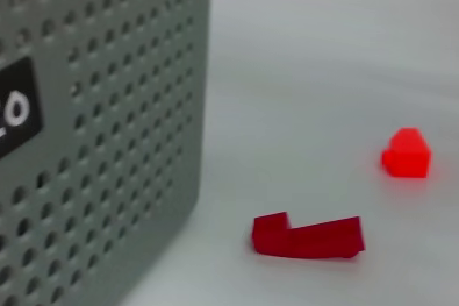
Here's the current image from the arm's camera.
Suppose the orange-red block at x=407, y=157 gets bumped leftward in the photo. Does that move it toward the centre? Return JSON.
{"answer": "yes"}
Which side of the orange-red block at x=407, y=157 would I tap, right or left as seen in the image, to move it closer to the dark red block at x=337, y=239? Return JSON.
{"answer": "right"}
Taking the top-left corner as the origin, which would have the minimum y pixel coordinate, the dark red block at x=337, y=239 or the orange-red block at x=407, y=157? Return JSON.
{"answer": "the orange-red block"}
